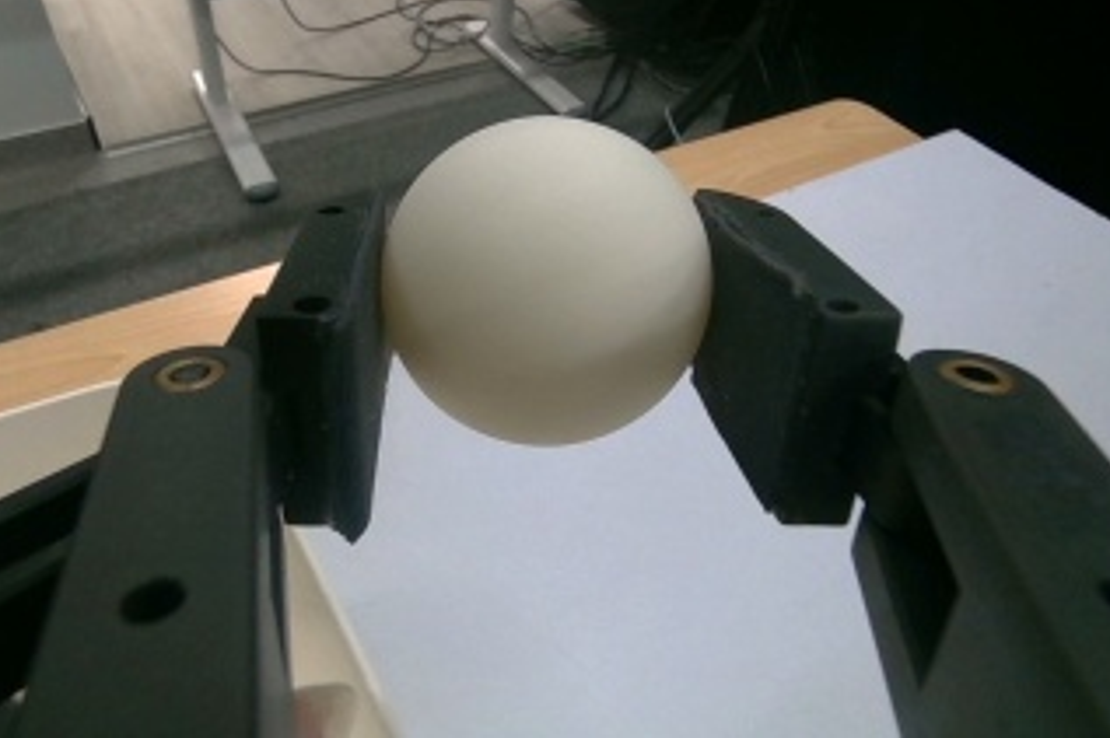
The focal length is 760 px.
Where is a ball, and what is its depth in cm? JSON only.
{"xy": [547, 302], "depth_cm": 9.7}
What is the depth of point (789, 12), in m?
1.563
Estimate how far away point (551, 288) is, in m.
0.097
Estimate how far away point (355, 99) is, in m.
1.940
